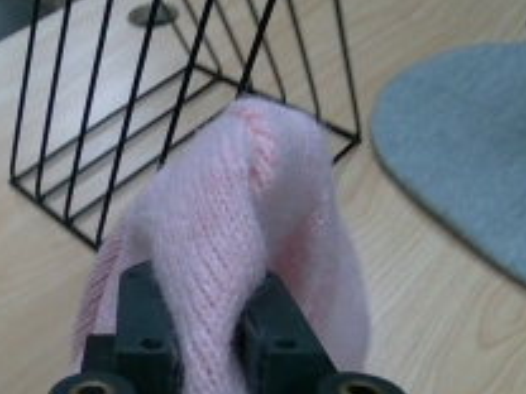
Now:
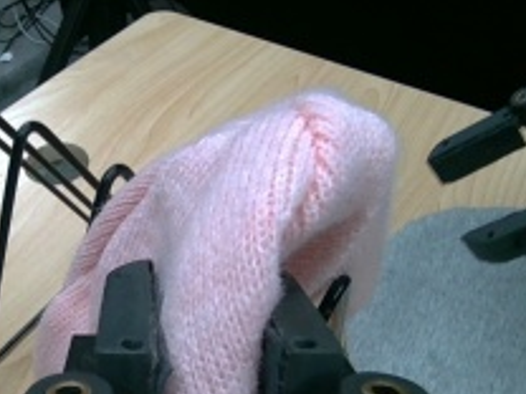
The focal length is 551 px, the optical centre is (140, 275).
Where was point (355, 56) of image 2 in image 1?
hidden
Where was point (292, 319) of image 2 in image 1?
on the gripper
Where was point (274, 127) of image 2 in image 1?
moved
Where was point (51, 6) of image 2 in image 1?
out of view
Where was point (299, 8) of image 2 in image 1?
out of view
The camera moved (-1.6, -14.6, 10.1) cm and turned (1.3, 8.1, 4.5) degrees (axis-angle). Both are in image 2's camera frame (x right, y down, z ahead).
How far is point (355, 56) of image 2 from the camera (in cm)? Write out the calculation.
Same point in image 1: hidden, so can't triangulate
Estimated depth ≈ 129.8 cm
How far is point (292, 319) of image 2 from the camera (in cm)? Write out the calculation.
Same point in image 1: it moves with the camera, so can't triangulate
Estimated depth ≈ 8.6 cm
